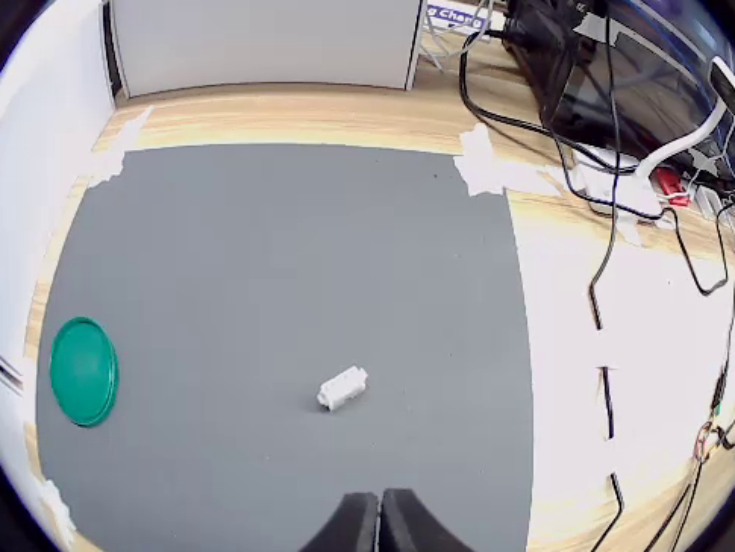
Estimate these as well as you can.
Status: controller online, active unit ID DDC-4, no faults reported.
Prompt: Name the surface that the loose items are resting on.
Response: a grey mat on a wooden table

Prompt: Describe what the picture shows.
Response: A gripper points at a grey mat taped to a wooden table, with a green round lid and a small white object on it and black cables off to the right.

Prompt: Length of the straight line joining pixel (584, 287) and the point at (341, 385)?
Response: 20.0 cm

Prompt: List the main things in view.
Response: green round lid, small white object, grey mat, gripper, black cables, tape

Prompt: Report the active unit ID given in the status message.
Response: The active unit ID is DDC-4.

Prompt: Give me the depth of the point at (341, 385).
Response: 23.0 cm

